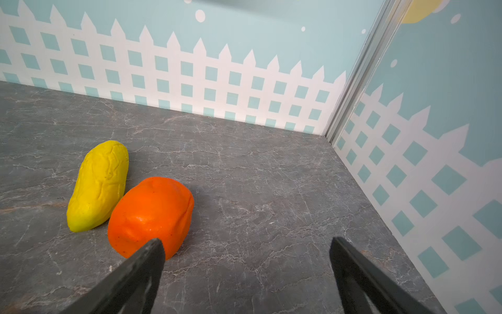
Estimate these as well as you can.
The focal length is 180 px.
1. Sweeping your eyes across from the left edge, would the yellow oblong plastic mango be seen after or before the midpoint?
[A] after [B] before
B
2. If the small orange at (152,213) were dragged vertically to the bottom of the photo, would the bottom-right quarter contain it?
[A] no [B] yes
A
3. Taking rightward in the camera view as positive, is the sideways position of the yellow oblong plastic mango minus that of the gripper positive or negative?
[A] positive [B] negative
B
